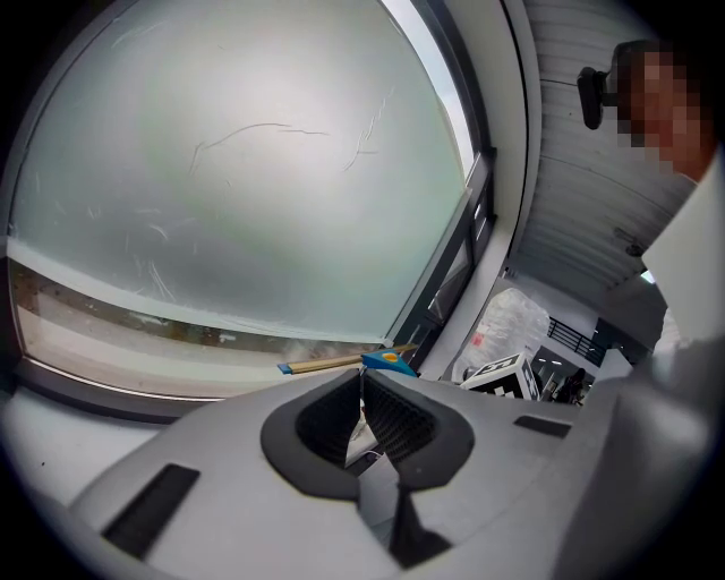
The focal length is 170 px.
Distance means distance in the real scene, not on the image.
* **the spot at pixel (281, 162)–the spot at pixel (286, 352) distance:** 98 cm
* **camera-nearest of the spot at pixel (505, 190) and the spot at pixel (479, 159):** The spot at pixel (479, 159)
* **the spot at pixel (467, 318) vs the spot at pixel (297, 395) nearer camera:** The spot at pixel (297, 395)
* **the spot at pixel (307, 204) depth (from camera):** 42 cm
